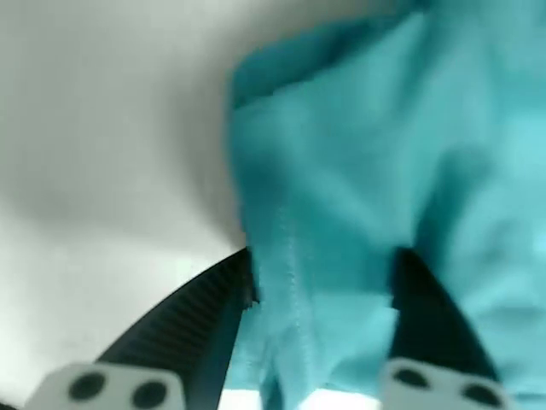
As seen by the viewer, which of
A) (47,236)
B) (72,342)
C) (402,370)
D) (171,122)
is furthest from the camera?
(72,342)

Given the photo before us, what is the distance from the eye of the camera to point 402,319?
0.305 feet

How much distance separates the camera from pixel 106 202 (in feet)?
0.375

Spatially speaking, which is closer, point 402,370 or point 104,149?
point 402,370

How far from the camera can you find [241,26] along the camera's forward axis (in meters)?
0.087

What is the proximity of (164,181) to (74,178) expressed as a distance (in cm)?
2.6

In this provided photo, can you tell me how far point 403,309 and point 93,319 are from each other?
0.108 meters

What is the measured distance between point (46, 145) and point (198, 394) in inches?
3.00

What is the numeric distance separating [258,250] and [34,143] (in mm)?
69

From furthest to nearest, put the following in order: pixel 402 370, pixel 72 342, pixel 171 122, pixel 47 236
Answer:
pixel 72 342 > pixel 47 236 > pixel 171 122 > pixel 402 370

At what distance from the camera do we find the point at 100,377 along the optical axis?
0.074m

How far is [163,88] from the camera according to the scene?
3.76 inches

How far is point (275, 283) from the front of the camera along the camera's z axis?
4.83 inches

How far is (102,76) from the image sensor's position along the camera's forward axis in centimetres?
9.5

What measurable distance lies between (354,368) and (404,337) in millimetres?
59

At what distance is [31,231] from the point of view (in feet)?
0.401

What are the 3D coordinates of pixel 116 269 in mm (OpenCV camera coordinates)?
(-50, 23, 127)

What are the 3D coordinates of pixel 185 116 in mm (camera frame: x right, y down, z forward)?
(-21, -21, 99)

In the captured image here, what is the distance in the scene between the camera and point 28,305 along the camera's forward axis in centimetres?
13.9

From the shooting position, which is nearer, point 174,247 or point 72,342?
point 174,247

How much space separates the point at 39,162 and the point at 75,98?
0.024 metres

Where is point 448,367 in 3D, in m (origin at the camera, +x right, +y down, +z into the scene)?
(0.036, 0.034, 0.078)
